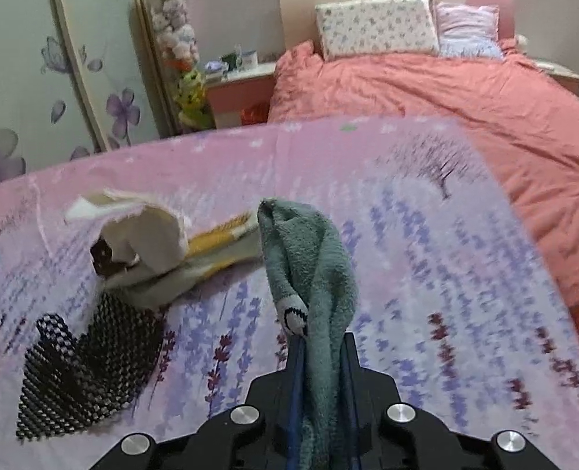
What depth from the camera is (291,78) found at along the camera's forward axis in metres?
1.504

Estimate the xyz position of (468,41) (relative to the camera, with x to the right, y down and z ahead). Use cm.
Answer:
(99.4, -114.3, 165.4)

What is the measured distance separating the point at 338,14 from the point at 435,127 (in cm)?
169.9

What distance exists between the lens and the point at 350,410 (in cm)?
7.5

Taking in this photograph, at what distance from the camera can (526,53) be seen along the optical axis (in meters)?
1.821

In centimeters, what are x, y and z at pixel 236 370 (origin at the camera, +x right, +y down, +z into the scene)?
(-3.1, 7.6, 19.1)

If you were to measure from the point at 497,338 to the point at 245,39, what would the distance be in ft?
7.454

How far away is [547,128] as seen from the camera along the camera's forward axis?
95.3 cm

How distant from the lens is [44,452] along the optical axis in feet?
0.502

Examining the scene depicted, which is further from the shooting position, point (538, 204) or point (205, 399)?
point (538, 204)

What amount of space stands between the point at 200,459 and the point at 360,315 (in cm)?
16.0

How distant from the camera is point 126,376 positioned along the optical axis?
0.635ft

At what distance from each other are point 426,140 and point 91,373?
1.270ft

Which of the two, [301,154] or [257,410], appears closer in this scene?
[257,410]

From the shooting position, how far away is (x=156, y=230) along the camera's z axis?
204 millimetres

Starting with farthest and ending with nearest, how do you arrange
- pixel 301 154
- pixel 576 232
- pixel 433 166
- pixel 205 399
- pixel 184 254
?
pixel 576 232 → pixel 301 154 → pixel 433 166 → pixel 184 254 → pixel 205 399

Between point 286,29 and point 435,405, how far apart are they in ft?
7.092

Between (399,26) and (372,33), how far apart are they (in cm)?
16.5

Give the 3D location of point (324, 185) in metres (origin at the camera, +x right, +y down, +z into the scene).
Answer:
(0.032, -0.045, 0.324)

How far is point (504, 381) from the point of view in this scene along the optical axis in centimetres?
15.4

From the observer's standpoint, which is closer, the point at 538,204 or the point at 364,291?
the point at 364,291

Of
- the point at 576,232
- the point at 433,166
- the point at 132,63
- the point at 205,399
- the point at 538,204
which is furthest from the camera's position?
the point at 132,63

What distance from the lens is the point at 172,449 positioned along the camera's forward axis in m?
0.068
